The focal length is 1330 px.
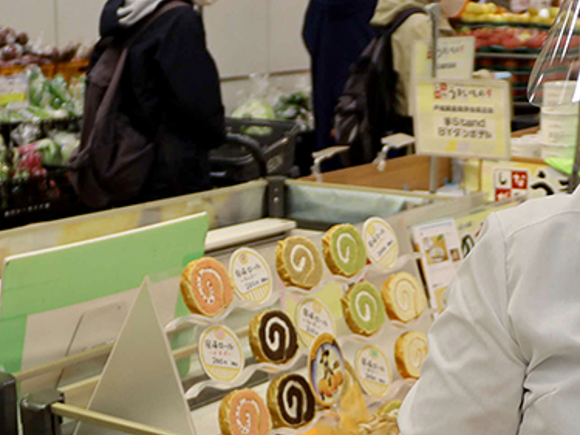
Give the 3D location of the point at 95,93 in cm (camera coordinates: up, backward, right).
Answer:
(45, -491, -71)

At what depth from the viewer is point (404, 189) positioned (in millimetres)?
4423

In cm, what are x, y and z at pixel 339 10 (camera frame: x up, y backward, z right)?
(106, -698, 25)

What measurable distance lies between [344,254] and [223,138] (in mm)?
2079

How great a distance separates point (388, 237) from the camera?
310 cm

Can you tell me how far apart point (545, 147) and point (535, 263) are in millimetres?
2464

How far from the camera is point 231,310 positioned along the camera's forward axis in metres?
2.79

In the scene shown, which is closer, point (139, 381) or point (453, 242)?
point (139, 381)

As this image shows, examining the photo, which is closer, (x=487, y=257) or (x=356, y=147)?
(x=487, y=257)

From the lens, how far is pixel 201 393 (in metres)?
2.81

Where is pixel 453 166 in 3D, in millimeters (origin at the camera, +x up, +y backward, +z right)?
(174, -4634, 566)

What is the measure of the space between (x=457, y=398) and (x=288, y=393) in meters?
1.19

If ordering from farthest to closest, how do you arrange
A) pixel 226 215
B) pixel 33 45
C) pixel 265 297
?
pixel 33 45, pixel 226 215, pixel 265 297

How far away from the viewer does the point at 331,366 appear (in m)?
2.70

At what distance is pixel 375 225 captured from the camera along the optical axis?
307 centimetres

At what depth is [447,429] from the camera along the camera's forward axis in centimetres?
144

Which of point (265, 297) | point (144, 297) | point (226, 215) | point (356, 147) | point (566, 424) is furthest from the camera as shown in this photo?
point (356, 147)

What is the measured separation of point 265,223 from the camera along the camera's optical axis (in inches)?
156

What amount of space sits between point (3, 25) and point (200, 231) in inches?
240

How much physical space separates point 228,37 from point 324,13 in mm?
1387

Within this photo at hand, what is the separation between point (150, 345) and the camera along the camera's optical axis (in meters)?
2.40

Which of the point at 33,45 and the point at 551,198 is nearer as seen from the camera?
the point at 551,198

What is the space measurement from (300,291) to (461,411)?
149cm
